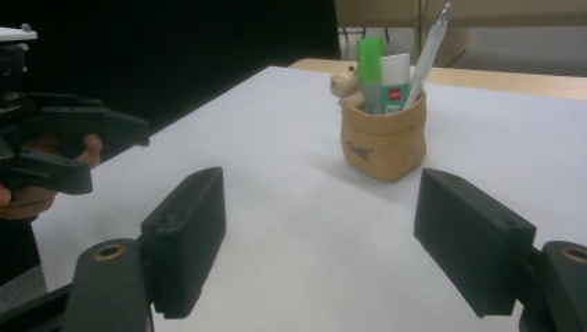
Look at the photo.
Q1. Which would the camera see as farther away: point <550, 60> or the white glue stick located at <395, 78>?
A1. In this photo, of point <550, 60> and the white glue stick located at <395, 78>, the more distant one is point <550, 60>.

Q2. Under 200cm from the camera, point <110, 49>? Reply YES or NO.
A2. YES

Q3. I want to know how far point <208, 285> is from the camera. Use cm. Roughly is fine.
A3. The z-distance from the camera to point <208, 285> is 25cm.

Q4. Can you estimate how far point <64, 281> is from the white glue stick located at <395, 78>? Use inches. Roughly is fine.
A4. From the white glue stick located at <395, 78> to point <64, 281> it is 15in.

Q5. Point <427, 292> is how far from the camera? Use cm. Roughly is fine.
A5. The distance between the lens and point <427, 292> is 20cm.

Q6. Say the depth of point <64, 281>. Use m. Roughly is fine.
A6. The range from the camera to point <64, 281> is 0.30m.

